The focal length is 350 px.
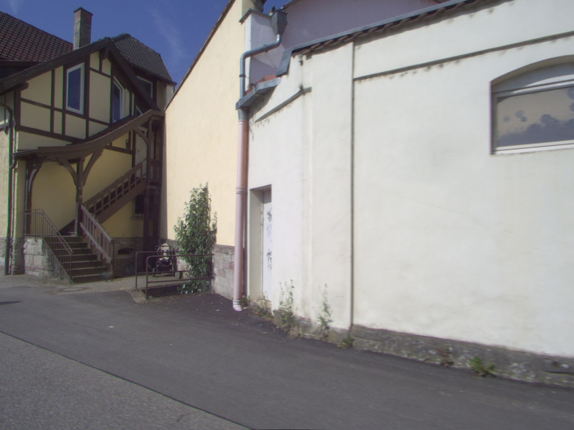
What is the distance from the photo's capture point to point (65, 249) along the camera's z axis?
34.7 ft

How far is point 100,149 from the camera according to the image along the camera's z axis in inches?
485

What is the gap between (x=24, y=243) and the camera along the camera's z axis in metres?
11.3

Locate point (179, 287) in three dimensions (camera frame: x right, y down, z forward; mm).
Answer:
(-2813, 1837, 9167)

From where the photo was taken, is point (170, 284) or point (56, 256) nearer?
point (170, 284)

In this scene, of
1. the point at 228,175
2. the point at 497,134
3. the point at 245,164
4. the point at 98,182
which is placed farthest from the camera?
the point at 98,182

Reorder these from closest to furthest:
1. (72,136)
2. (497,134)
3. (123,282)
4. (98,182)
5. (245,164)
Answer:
(497,134), (245,164), (123,282), (72,136), (98,182)

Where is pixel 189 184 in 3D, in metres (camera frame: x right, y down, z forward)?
(-2.95, -0.88, 10.67)

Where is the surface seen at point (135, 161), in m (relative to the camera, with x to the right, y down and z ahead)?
(-6.36, -2.16, 14.76)

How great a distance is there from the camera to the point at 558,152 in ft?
11.7

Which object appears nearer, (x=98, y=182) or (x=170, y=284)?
(x=170, y=284)

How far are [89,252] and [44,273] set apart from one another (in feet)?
4.29

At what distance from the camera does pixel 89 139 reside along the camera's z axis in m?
12.8

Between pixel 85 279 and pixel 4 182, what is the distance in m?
5.01

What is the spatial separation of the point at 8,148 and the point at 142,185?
434 centimetres

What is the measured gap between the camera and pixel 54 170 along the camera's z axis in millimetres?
12143

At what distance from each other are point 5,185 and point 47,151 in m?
2.53

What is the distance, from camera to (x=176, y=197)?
12.3m

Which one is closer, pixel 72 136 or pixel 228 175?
pixel 228 175

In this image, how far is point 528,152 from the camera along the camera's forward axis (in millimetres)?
3829

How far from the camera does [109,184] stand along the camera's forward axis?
1380cm

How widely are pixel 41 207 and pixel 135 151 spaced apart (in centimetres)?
421

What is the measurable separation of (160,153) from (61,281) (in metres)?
7.22
